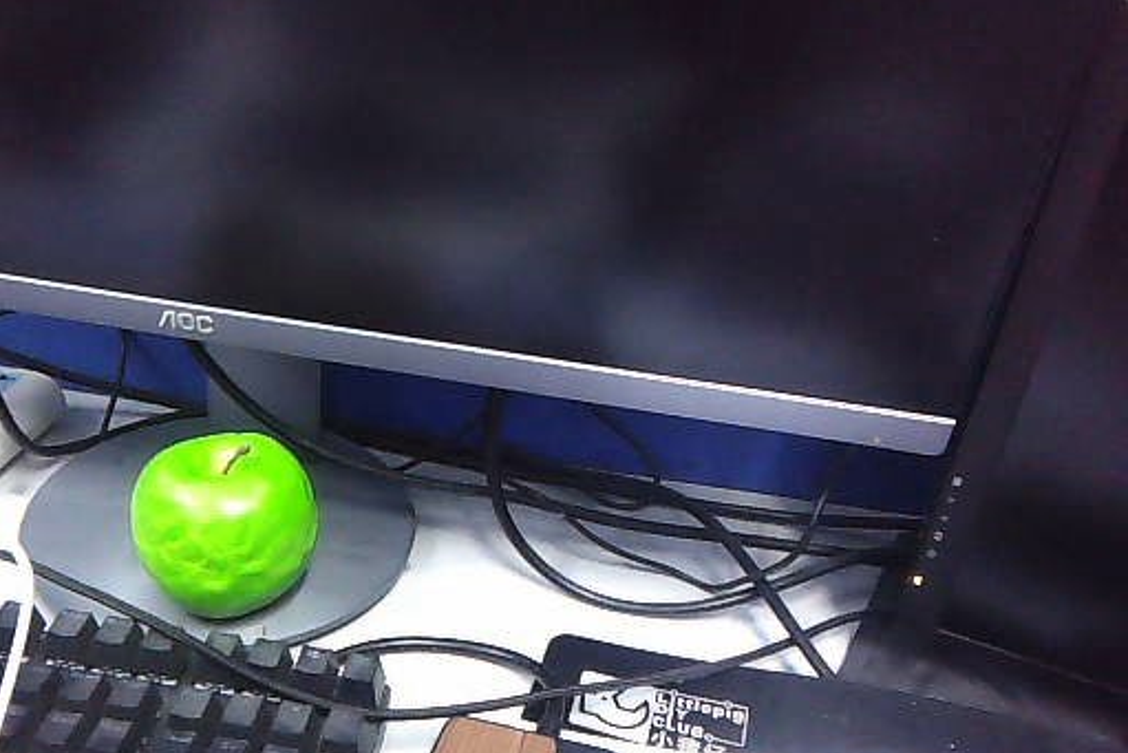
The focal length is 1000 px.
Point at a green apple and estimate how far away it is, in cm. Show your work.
Position in the image: (224, 502)
Edge pixels: (138, 549), (314, 499)
Apparent span = sqrt((314 - 138)^2 + (549 - 499)^2) = 183 px
Physical span ≈ 7.7 cm
Distance from the camera = focal length * physical span / apparent span = 1000 * 7.7 / 183 = 42.1 cm
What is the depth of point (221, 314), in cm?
41.7
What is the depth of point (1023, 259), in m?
0.350
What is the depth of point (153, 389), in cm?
62.5
